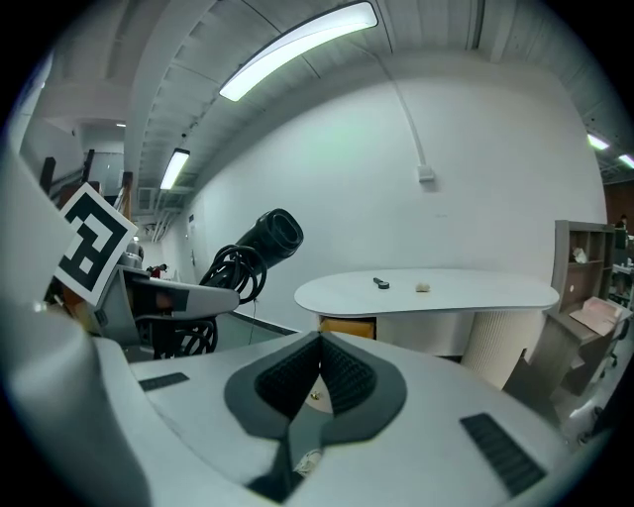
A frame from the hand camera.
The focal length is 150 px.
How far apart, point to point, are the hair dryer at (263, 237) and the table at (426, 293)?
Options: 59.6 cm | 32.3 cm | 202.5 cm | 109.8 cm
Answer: 59.6 cm
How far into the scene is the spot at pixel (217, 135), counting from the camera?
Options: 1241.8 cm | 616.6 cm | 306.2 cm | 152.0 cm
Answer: 152.0 cm
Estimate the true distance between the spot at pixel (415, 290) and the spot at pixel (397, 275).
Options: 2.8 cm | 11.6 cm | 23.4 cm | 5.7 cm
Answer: 23.4 cm
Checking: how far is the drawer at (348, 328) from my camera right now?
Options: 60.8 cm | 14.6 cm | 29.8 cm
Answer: 60.8 cm
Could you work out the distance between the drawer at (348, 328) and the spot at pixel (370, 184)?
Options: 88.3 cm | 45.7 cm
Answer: 88.3 cm
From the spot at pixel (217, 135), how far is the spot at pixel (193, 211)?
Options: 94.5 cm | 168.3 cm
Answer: 168.3 cm
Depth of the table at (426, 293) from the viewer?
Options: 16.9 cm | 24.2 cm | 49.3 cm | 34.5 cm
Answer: 49.3 cm
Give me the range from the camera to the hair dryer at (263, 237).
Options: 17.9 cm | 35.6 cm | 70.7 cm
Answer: 17.9 cm
